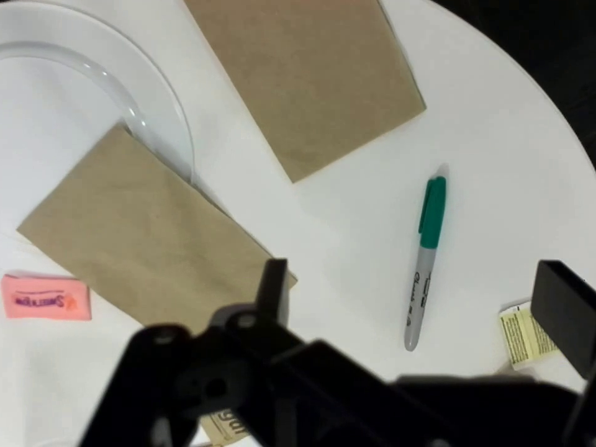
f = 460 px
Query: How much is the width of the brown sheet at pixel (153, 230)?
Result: roughly 13.5 cm
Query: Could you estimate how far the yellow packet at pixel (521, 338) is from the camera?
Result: About 35.4 cm from the camera.
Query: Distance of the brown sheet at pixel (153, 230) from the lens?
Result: The brown sheet at pixel (153, 230) sits about 31.0 cm away.
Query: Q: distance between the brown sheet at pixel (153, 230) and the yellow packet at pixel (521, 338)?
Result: Roughly 28.5 cm in a straight line.
